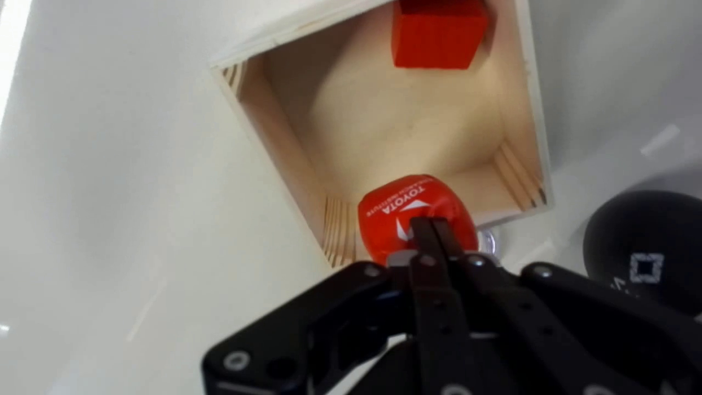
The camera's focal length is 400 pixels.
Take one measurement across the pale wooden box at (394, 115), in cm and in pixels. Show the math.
True span ≈ 12.9 cm
Edges: (262, 152), (537, 77)
Span in the image = √((537 − 262)² + (152 − 77)²) = 285 px
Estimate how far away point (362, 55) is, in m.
0.23
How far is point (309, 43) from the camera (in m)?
0.22
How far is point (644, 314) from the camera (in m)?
0.10
